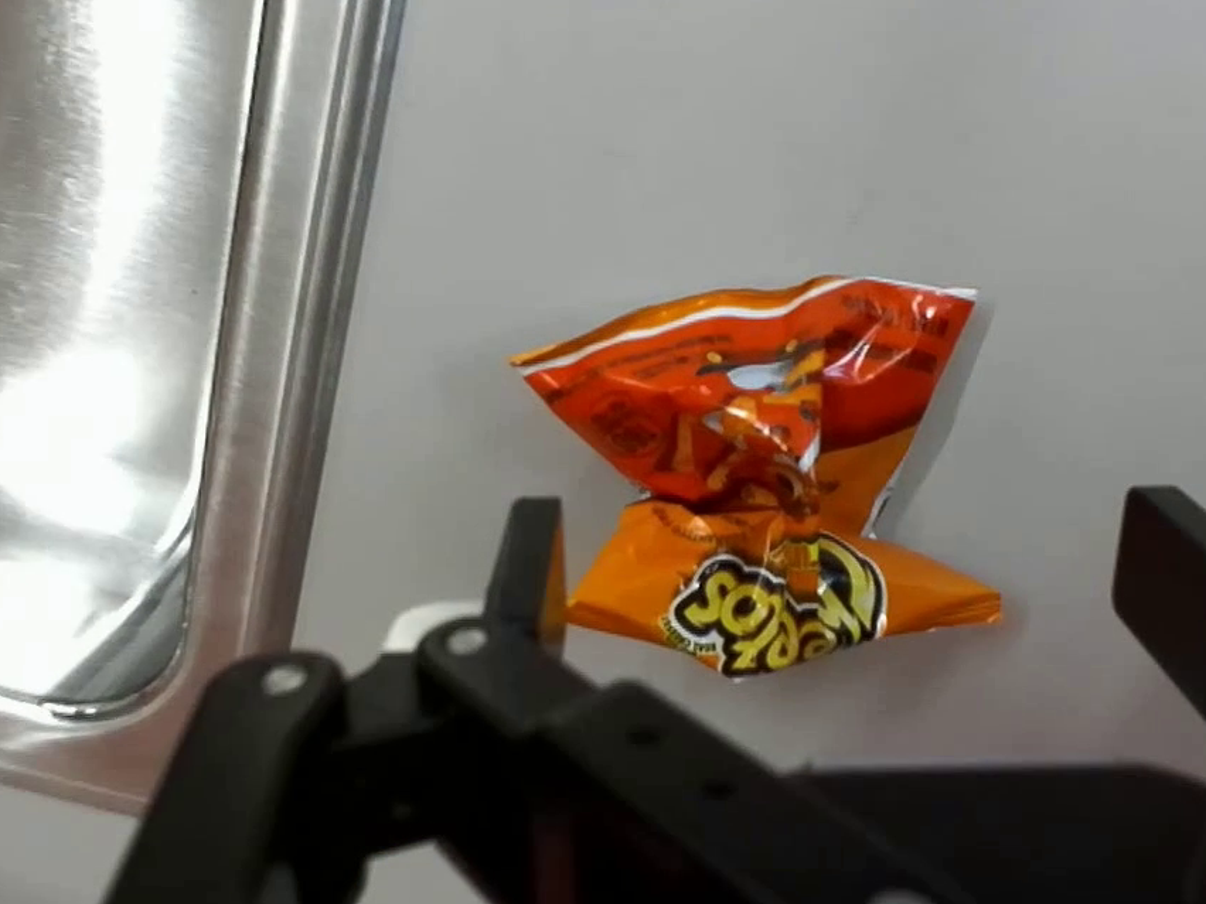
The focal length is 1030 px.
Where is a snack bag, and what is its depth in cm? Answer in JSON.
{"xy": [746, 393], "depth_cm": 24.6}
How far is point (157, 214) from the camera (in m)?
0.298
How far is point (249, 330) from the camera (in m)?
0.294
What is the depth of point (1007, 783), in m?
0.090
